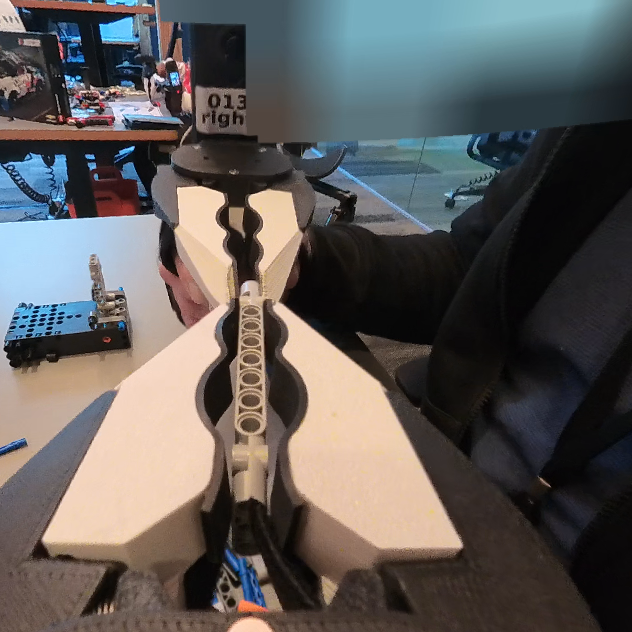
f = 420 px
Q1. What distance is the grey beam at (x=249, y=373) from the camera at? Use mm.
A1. About 114 millimeters.

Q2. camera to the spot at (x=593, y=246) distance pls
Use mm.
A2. About 264 millimeters.

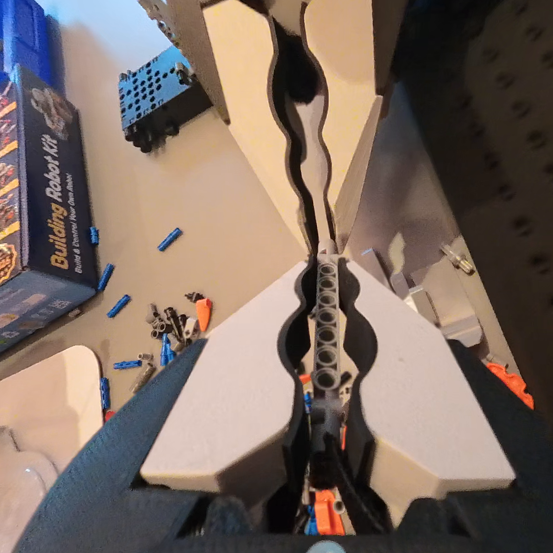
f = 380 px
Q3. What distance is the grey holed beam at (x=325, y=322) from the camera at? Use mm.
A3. About 118 millimeters.

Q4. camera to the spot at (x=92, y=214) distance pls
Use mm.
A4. About 385 millimeters.

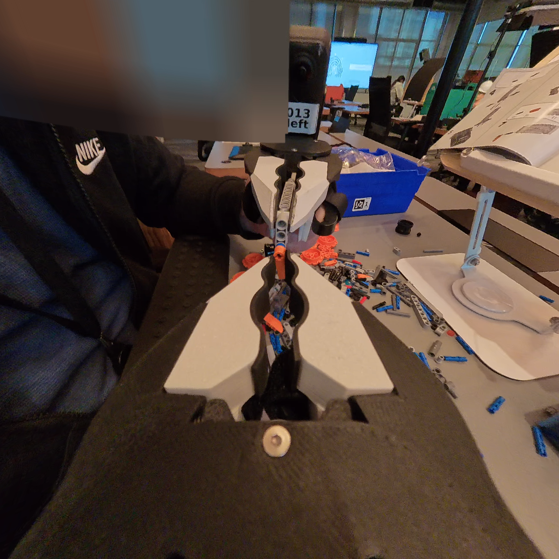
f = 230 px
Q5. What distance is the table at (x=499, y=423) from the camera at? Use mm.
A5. About 218 millimeters.

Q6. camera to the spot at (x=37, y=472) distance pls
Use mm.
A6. About 162 millimeters.

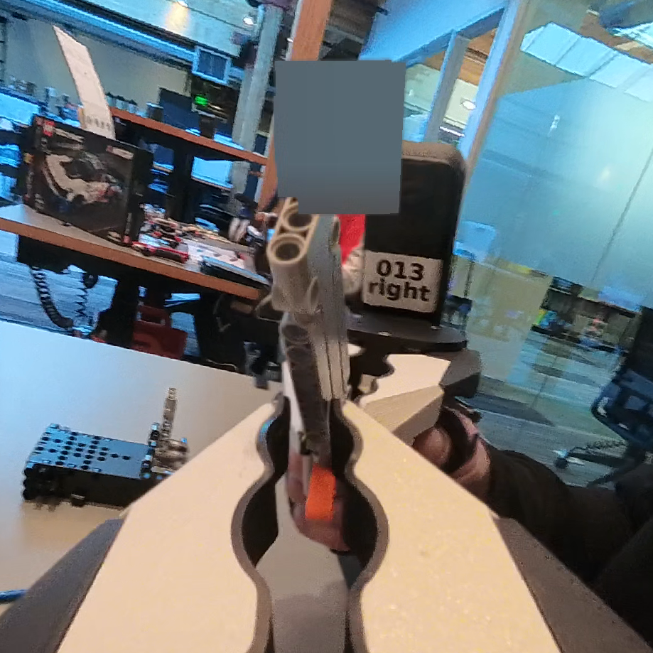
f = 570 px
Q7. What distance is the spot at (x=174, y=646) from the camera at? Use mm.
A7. About 64 millimeters.

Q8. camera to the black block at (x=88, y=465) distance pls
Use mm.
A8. About 375 millimeters.

